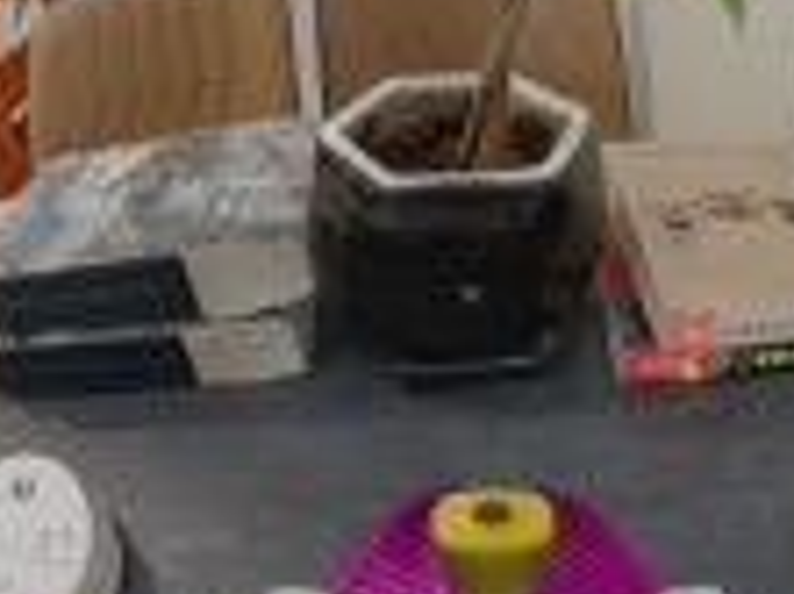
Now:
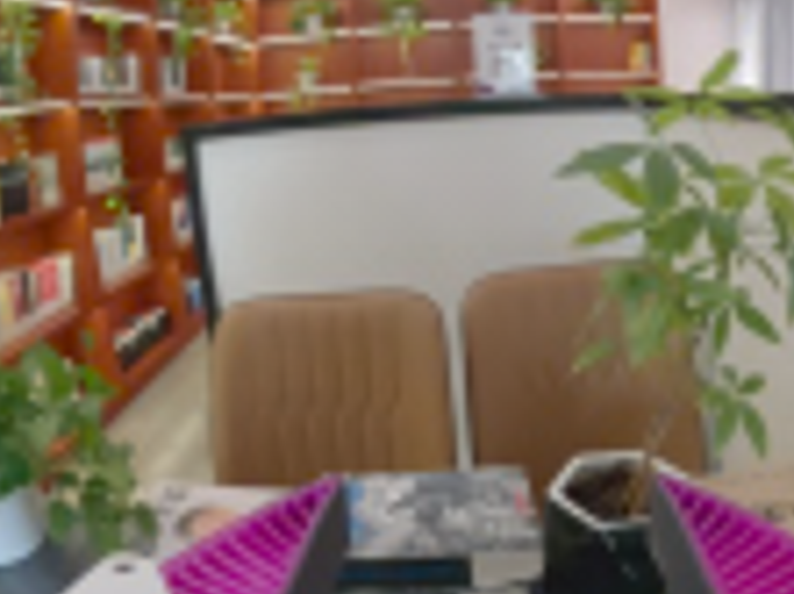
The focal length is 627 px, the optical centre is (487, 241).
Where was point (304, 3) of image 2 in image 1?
out of view
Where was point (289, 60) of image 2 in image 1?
out of view
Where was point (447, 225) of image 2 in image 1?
out of view
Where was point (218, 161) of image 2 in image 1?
out of view
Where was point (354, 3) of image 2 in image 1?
out of view
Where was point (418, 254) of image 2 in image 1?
out of view
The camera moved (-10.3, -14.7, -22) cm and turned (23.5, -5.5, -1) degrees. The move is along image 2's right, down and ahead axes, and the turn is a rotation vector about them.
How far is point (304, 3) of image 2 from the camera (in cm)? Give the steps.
Same point in image 1: out of view, so can't triangulate
Estimated depth ≈ 460.2 cm
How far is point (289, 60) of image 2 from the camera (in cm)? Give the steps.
Same point in image 1: out of view, so can't triangulate
Estimated depth ≈ 470.8 cm
